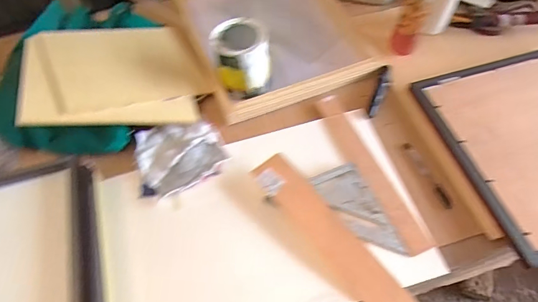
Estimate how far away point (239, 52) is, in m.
0.720
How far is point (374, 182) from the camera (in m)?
0.694
